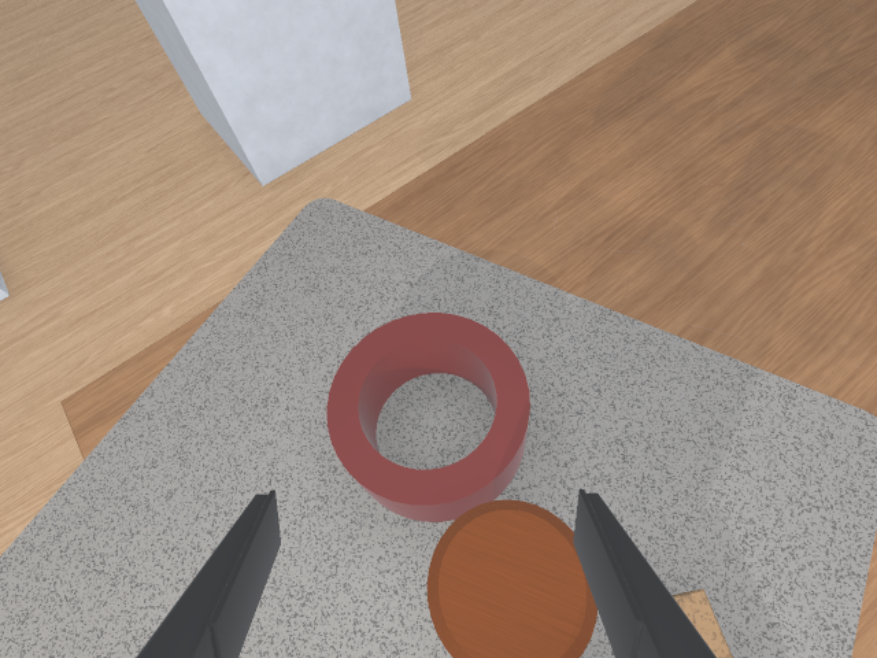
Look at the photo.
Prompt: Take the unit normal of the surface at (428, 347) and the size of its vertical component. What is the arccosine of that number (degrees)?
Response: 90

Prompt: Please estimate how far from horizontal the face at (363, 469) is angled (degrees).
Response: 0

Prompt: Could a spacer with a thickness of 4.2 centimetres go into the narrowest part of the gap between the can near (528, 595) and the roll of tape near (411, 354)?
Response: Nope.

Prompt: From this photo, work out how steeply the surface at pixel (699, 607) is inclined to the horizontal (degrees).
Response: 0

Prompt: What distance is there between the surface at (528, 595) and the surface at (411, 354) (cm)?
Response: 17.7

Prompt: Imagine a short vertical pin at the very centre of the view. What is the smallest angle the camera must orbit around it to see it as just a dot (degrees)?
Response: 30

